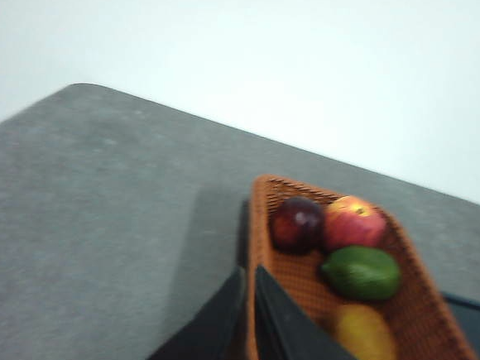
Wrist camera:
Give the two-axis move, ignoring depth, that centers the gripper on the golden fruit.
8.8 centimeters to the right, 14.5 centimeters down.

What's the along-axis gap between the gripper tips and the red apple?
Approx. 27.1 centimeters.

Checking: how far is the dark purple fruit at <295, 225> from my camera right now?
Approx. 40.6 centimeters.

What lateral correction lines the TCP up with the green fruit at <362, 272>?
11.1 centimeters to the right.

Relative to my fingertips, how far to the side is the dark purple fruit at <295, 225>?
4.8 centimeters to the right.

I need to line up with the red apple. How far sideways?
11.3 centimeters to the right.

